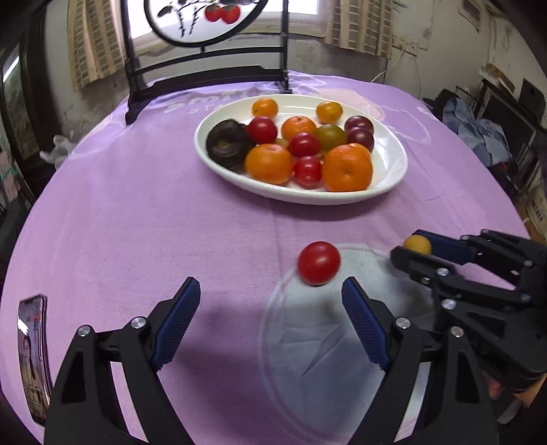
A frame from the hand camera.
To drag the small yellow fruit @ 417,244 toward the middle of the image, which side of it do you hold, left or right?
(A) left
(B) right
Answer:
(A)
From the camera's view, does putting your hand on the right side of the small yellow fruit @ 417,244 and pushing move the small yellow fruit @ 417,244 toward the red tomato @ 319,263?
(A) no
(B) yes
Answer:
(B)
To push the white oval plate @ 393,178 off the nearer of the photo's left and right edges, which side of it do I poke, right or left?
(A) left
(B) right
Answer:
(A)
